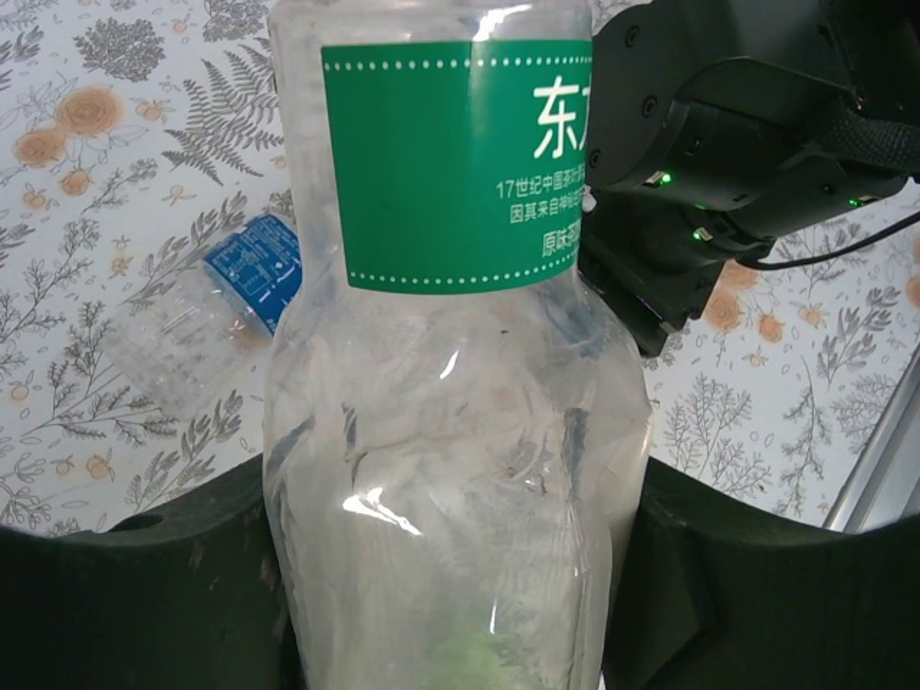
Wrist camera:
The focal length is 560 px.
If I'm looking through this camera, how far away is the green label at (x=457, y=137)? From the lens, the green label at (x=457, y=137) is about 6.1 centimetres away.
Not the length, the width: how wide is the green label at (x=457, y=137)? The width across the green label at (x=457, y=137) works out to 3.1 centimetres.
